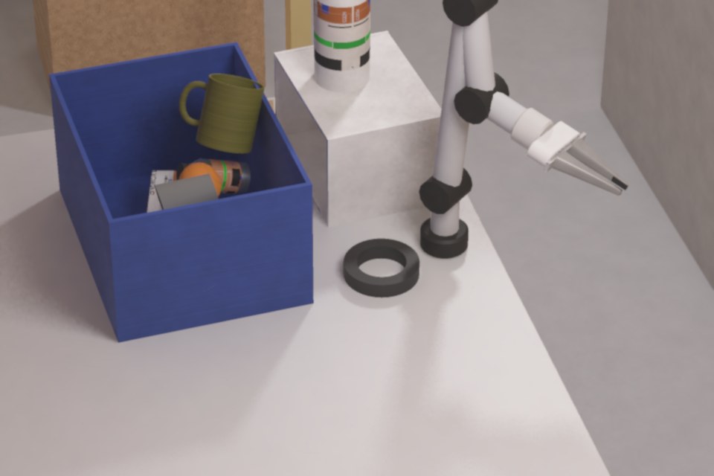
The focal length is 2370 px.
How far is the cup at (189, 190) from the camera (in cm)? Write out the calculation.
True size ≈ 8.3 cm
Edge pixels: (158, 197), (214, 186)
Apparent size = √((214 - 158)² + (197 - 186)²) = 57 px
Distance from the camera = focal length · true size / apparent size = 2370 · 8.3 / 57 = 345.1 cm
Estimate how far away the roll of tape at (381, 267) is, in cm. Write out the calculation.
True size ≈ 11.3 cm
Edge pixels: (343, 267), (419, 267)
Apparent size = 419 - 343 = 76 px
Distance from the camera = focal length · true size / apparent size = 2370 · 11.3 / 76 = 352.4 cm
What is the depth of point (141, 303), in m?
3.44
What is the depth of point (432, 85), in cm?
537.0
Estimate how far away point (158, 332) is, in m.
3.48
